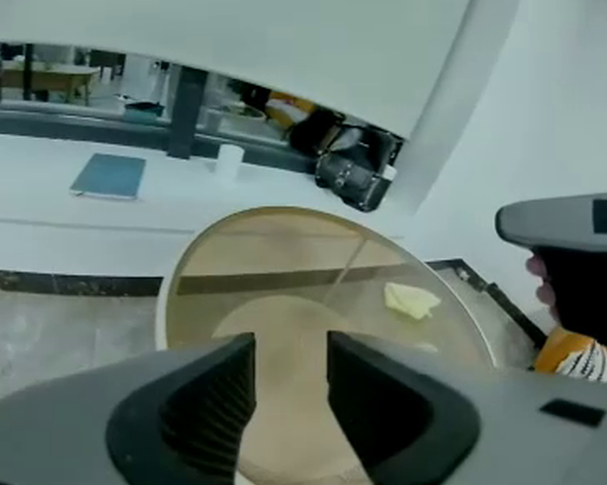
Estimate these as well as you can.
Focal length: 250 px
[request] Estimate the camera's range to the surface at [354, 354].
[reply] 0.10 m
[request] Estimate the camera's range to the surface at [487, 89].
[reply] 0.76 m
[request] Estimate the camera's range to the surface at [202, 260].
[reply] 0.42 m
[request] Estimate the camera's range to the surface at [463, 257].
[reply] 1.77 m
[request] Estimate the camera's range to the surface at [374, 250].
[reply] 0.68 m
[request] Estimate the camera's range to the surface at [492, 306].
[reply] 1.58 m
